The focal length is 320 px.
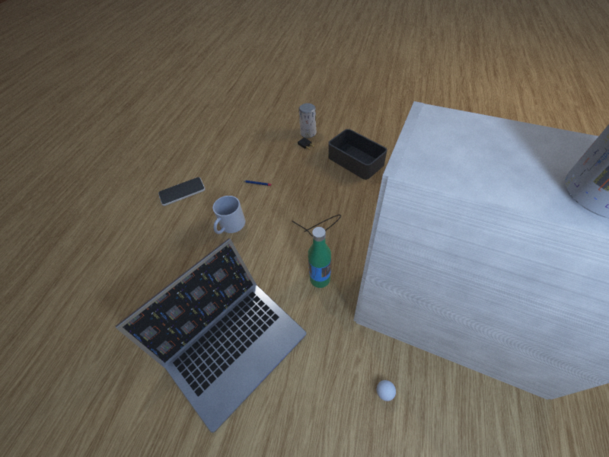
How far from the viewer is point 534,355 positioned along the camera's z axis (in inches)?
23.45

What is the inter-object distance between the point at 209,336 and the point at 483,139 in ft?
2.454

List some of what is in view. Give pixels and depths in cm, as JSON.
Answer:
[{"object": "phone", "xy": [181, 191], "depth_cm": 115.4}, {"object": "mug", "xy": [231, 220], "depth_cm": 99.1}, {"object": "ball", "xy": [386, 390], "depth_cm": 70.5}, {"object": "bin", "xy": [358, 151], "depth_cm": 124.5}]

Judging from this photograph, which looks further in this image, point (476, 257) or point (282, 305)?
point (282, 305)

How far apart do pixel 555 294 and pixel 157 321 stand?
0.758 m

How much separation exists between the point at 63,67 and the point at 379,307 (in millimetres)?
2177

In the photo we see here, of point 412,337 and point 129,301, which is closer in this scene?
point 412,337

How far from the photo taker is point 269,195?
113.3cm

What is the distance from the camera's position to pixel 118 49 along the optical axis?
1.902 m

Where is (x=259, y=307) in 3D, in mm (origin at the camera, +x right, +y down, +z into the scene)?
(-124, 216, 869)

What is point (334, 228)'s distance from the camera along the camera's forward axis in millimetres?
1030

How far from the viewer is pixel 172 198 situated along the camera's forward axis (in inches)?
44.74

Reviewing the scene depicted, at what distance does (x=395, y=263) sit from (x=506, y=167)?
22.4 cm

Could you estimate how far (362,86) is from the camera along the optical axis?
60.09 inches

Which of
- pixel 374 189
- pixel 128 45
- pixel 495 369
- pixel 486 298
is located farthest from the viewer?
pixel 128 45

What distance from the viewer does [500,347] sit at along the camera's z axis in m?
0.627

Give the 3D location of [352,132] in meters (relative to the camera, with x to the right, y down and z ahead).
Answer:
(0.183, -0.370, 1.219)

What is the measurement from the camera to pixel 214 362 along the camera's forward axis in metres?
0.787
